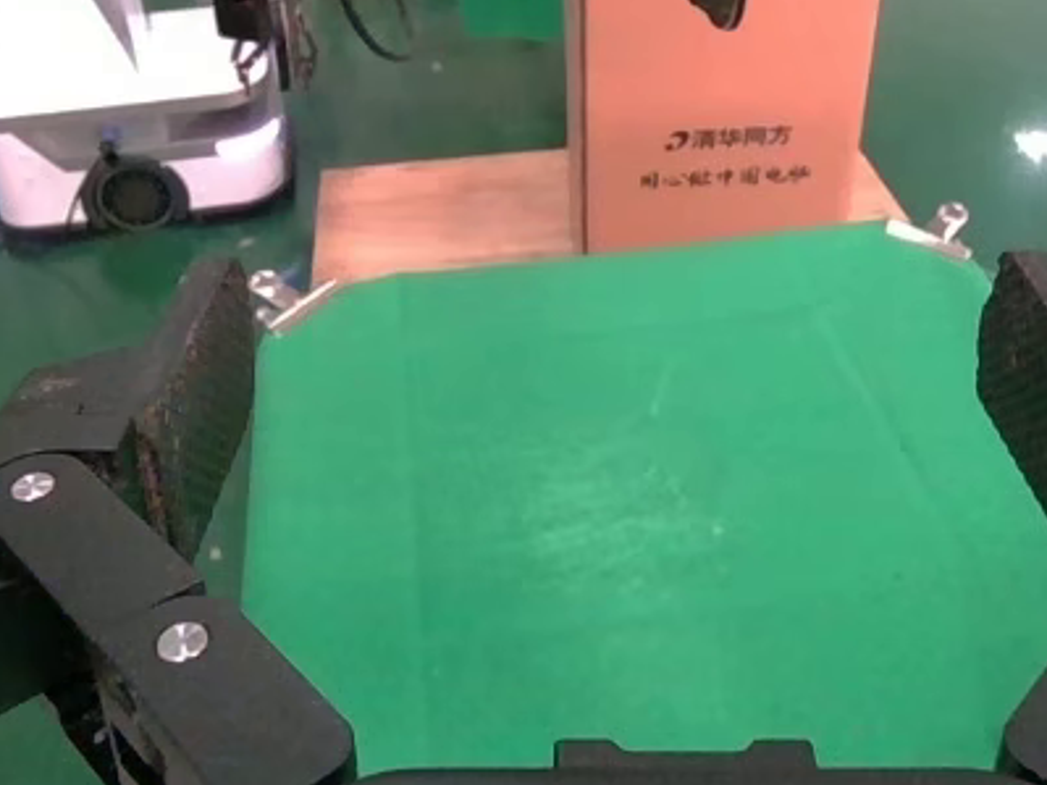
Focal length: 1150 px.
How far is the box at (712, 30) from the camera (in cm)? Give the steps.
Real size ~ 42.5 cm
Opposite edges: (568, 30), (875, 30)
Size in the image = 875 - 568 = 307 px
Depth = focal length * real size / size in the image = 1150 * 42.5 / 307 = 159.2 cm
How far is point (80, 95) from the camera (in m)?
2.24
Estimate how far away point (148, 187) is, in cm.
230.7
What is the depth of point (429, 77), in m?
2.82
